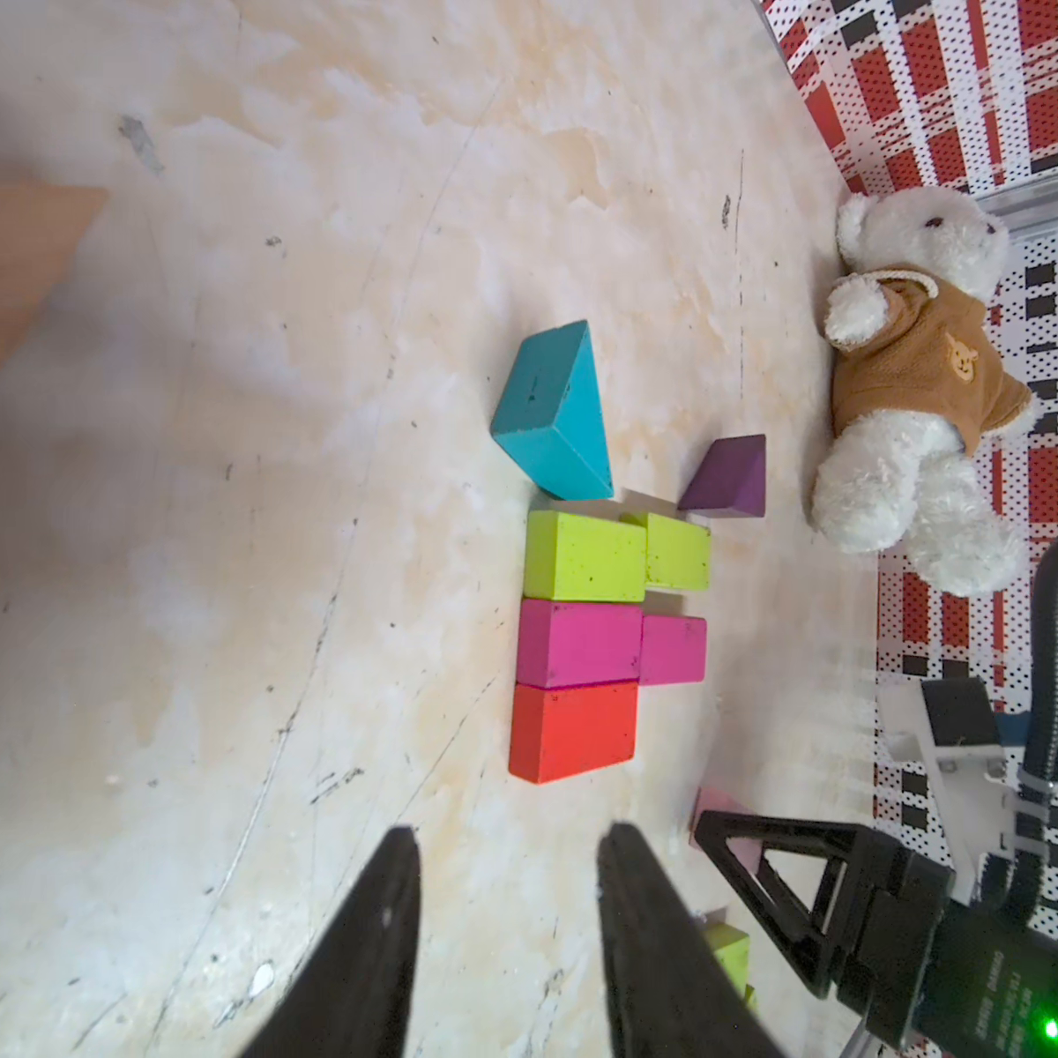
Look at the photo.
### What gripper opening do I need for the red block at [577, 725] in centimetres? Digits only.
2.9

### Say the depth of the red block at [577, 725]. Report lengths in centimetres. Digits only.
21.6

